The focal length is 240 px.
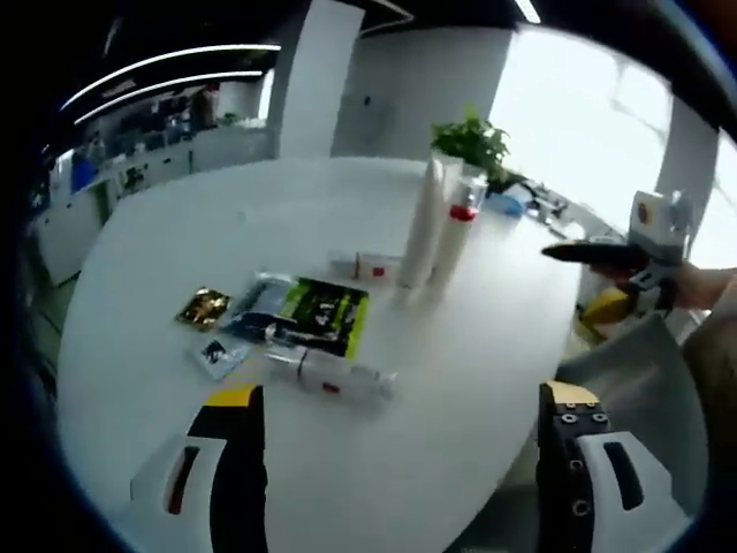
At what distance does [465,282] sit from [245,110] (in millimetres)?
5100

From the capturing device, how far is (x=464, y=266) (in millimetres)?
432

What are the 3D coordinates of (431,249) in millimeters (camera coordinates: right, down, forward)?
(43, -38, 269)

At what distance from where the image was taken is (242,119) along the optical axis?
10.382 ft

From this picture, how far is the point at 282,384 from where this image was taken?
7.60 inches

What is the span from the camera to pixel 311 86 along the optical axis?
6.118 feet

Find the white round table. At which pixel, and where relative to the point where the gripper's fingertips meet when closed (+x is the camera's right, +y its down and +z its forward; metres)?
(229, 207), offset (-0.368, -0.222, 0.323)

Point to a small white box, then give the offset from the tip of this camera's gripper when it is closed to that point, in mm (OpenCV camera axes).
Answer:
(369, 267), offset (-29, -72, 208)

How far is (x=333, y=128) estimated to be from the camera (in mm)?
2461

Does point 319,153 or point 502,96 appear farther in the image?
point 319,153

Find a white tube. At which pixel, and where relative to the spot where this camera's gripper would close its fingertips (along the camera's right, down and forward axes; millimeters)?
[423,225], offset (34, -110, 120)

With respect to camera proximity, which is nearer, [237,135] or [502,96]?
[237,135]

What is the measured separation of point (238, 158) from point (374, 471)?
1.26m

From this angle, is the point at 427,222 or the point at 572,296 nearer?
the point at 427,222

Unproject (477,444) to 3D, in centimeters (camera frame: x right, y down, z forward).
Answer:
(7.8, 14.8, 18.0)

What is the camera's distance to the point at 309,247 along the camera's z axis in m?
0.38

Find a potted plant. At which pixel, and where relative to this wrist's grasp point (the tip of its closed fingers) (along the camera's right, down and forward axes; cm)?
[472, 142], offset (32.7, -62.2, 70.9)

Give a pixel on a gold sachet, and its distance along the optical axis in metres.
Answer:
[203,307], 0.229 metres

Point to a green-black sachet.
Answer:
(323, 313)

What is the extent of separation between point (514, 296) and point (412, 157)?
265.4cm

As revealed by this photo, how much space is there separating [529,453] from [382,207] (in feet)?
1.85

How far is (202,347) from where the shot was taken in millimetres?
191

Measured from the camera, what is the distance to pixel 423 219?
0.789ft
